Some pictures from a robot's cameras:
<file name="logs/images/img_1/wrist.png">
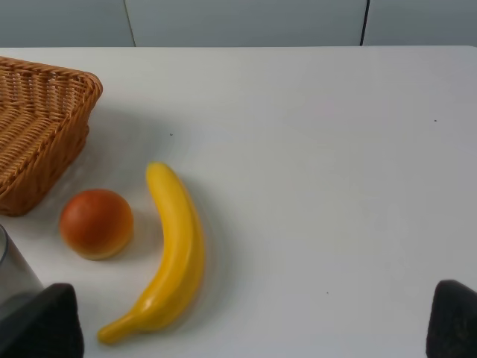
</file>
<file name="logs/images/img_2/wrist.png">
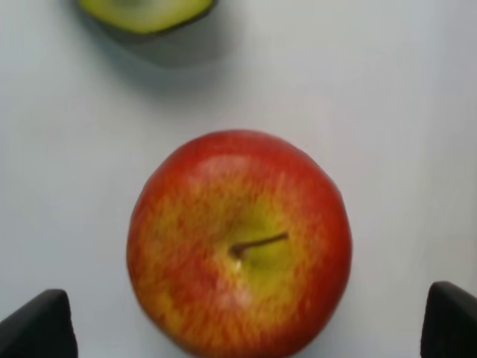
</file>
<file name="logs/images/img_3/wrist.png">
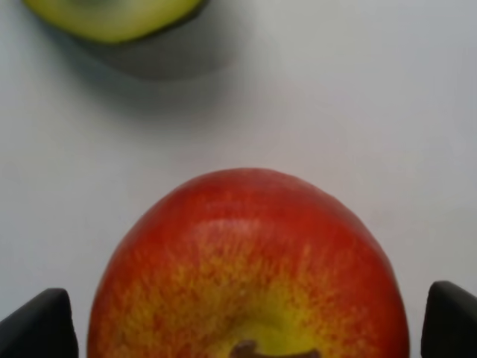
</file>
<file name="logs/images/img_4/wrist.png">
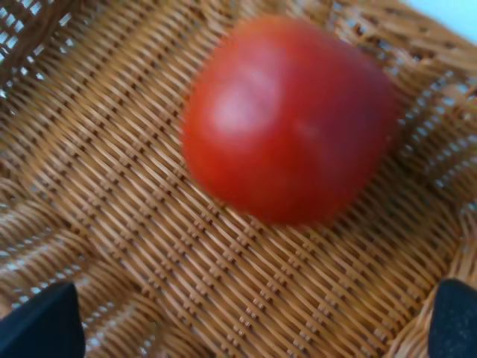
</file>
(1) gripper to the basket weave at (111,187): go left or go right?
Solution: It's left for the basket weave at (111,187).
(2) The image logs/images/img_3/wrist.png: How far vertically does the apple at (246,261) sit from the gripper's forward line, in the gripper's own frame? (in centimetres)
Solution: Just 2.3 centimetres up.
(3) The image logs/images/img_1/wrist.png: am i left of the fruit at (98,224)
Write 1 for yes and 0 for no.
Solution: 0
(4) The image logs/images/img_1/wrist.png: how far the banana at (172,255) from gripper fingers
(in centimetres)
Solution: About 27.4 centimetres straight-line.
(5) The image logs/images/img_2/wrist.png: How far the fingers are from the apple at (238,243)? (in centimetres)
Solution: That's about 2.4 centimetres.
